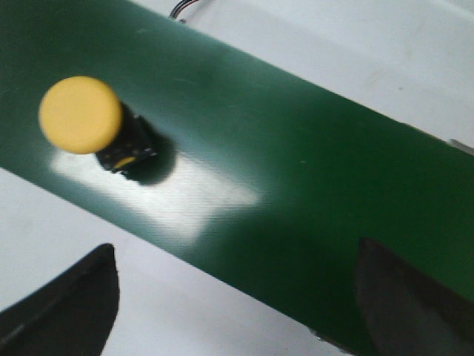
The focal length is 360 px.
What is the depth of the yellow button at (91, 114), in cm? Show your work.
Physical size: about 3.3 cm
Edges: (38, 114), (121, 114)
Size in the image = 121 - 38 = 83 px
Distance = focal length * physical size / size in the image = 360 * 3.3 / 83 = 14.3 cm
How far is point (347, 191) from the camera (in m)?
0.241
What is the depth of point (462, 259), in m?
0.235
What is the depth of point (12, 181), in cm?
31.2
